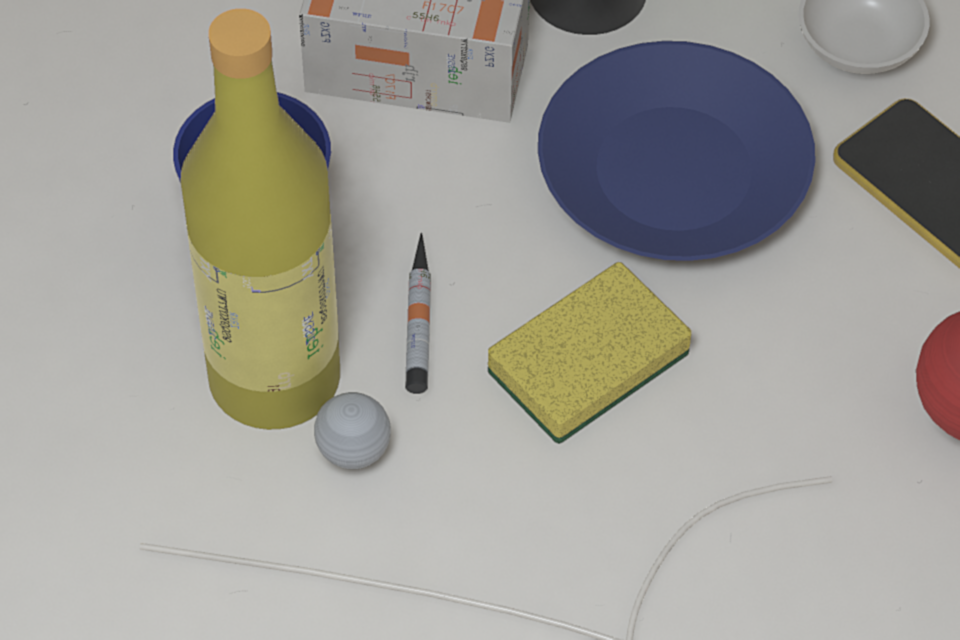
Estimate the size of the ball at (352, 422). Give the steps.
Actual size ≈ 4.2 cm
Opposite edges: (352, 392), (352, 468)
Apparent size = 468 - 392 = 76 px
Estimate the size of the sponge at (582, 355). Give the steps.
Actual size ≈ 10.3 cm
Opposite edges: (516, 401), (661, 301)
Apparent size = √((661 - 516)² + (401 - 301)²) = 176 px
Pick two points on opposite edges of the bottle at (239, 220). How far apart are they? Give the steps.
Actual size ≈ 7.5 cm
Opposite edges: (186, 225), (330, 212)
Apparent size = √((330 - 186)² + (225 - 212)²) = 145 px
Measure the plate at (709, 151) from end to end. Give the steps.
Actual size ≈ 16.4 cm
Opposite edges: (538, 143), (814, 157)
Apparent size = √((814 - 538)² + (157 - 143)²) = 276 px
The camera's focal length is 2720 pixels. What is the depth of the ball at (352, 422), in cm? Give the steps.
Distance = focal length · actual size / apparent size = 2720 · 4.2 / 76 = 150.3 cm
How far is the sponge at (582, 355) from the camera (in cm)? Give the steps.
Distance = focal length · actual size / apparent size = 2720 · 10.3 / 176 = 159.2 cm
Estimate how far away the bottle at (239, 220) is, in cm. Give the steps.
Distance = focal length · actual size / apparent size = 2720 · 7.5 / 145 = 140.7 cm
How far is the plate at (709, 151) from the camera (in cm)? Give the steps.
Distance = focal length · actual size / apparent size = 2720 · 16.4 / 276 = 161.6 cm
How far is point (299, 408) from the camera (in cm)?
152.6
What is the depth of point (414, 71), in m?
1.64
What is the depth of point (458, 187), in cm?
163.4
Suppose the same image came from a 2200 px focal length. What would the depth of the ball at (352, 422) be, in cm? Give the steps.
Distance = focal length · actual size / apparent size = 2200 · 4.2 / 76 = 121.6 cm
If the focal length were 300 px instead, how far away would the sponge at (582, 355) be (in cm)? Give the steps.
Distance = focal length · actual size / apparent size = 300 · 10.3 / 176 = 17.6 cm
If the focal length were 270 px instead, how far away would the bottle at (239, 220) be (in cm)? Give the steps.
Distance = focal length · actual size / apparent size = 270 · 7.5 / 145 = 14.0 cm
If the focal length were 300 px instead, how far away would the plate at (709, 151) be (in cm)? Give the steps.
Distance = focal length · actual size / apparent size = 300 · 16.4 / 276 = 17.8 cm
